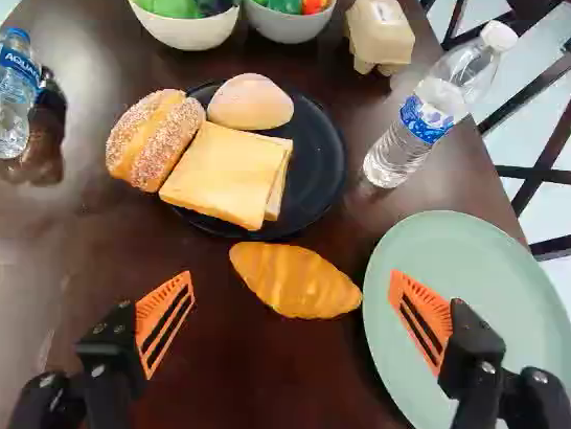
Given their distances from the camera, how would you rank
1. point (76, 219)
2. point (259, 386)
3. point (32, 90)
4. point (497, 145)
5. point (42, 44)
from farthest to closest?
point (497, 145), point (42, 44), point (32, 90), point (76, 219), point (259, 386)

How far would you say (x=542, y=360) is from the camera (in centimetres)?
25.7

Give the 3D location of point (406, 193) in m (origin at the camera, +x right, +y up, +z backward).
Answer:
(0.168, 0.029, -0.344)

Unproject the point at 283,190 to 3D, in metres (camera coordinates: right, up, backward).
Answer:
(-0.002, 0.028, -0.318)

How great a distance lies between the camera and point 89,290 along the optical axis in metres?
0.245

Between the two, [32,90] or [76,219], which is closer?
[76,219]

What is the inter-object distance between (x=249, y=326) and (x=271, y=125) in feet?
0.816

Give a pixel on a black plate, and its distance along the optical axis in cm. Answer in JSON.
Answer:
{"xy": [313, 194], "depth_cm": 31.7}

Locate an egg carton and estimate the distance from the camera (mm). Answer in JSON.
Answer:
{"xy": [379, 30], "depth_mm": 387}

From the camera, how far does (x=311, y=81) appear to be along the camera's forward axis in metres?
0.413

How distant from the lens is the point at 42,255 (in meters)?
0.250

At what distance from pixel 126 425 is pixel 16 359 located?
0.228 m

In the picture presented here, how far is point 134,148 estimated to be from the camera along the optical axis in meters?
0.243

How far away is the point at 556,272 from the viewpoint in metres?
1.167

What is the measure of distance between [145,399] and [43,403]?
0.519 ft

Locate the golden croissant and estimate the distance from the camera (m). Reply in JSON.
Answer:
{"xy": [295, 279], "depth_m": 0.233}

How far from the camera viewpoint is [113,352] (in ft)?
0.334

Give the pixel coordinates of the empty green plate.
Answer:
(492, 319)

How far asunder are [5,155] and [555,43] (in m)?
3.770

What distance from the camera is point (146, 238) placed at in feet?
0.899

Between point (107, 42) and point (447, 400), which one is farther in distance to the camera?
point (107, 42)
